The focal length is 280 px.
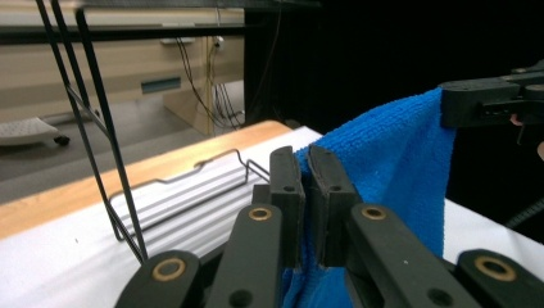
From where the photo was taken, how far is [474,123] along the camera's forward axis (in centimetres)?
16.8

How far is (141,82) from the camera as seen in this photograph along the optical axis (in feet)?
4.482

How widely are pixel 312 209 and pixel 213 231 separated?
0.297 metres

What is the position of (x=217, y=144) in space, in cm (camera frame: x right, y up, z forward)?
(-11.1, 1.9, 57.5)

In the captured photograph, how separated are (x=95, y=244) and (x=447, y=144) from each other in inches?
14.36

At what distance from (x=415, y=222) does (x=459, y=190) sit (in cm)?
111.5

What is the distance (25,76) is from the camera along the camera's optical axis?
1.053 meters

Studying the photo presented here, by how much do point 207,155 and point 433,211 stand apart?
16.69 inches

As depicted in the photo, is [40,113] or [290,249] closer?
[290,249]

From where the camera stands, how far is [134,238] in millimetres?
335

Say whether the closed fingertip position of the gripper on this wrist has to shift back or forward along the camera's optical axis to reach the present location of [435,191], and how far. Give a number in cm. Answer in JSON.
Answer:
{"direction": "forward", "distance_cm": 6.3}

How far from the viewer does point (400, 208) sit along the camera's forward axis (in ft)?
0.553

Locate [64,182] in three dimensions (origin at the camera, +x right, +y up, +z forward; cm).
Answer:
(-95.0, -13.5, 126.8)

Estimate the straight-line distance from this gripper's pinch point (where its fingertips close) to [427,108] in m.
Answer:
0.099

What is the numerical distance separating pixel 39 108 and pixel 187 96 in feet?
2.559

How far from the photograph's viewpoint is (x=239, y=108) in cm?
194.1

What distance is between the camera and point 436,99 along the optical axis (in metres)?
0.166

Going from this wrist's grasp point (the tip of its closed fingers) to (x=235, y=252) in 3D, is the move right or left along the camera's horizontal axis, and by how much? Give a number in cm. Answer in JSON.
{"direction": "left", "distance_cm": 1.8}

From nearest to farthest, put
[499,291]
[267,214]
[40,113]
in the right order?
[499,291]
[267,214]
[40,113]

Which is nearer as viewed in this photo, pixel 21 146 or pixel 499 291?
pixel 499 291

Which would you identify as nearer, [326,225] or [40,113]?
[326,225]

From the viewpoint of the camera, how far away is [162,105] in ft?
6.859

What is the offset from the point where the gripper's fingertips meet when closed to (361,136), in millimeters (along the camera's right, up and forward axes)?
(28, 14, 8)

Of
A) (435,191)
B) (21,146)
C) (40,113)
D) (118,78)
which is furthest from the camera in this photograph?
(21,146)

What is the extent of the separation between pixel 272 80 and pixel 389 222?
1.456 metres

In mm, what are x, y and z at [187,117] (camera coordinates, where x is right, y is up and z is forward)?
(-557, 242, 1863)

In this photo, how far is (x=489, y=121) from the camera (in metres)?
0.167
